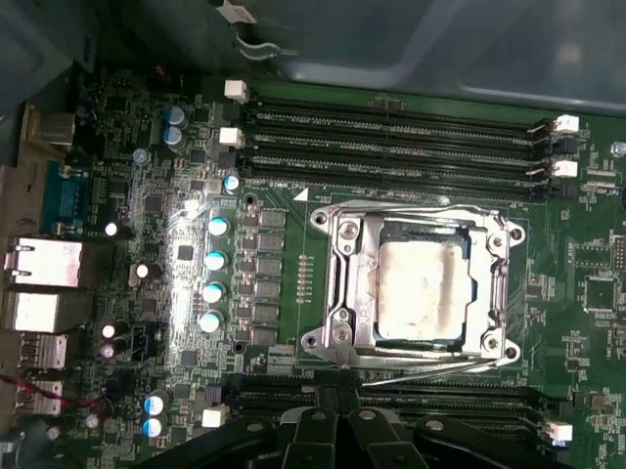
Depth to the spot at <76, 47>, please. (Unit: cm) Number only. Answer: 12.9
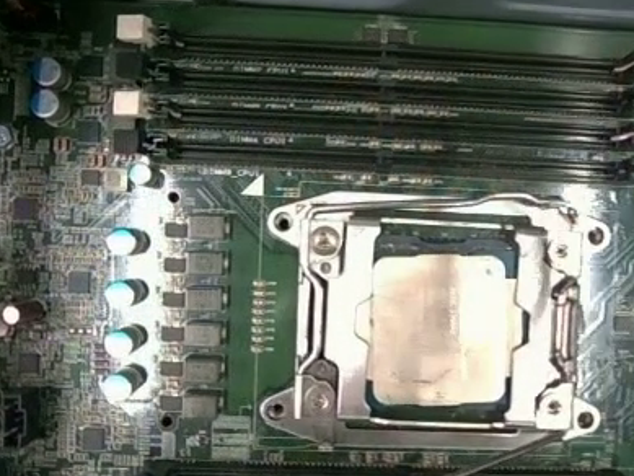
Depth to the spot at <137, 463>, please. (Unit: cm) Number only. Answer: 19.4
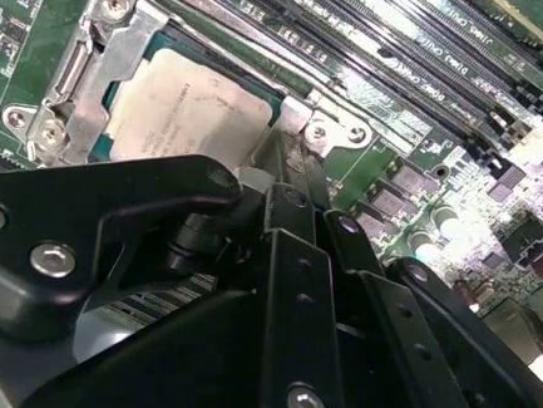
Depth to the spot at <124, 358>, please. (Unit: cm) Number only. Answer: 6.8
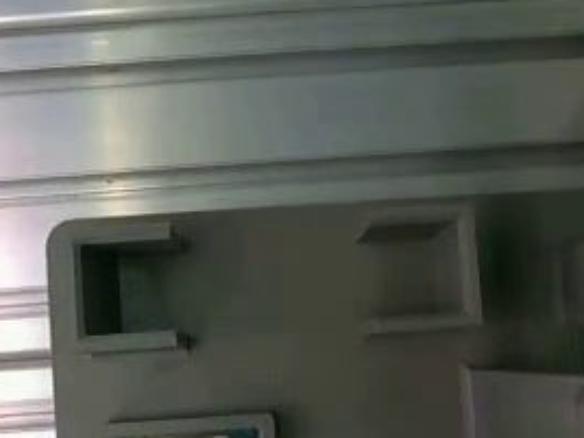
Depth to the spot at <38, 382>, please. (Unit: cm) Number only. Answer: 29.9
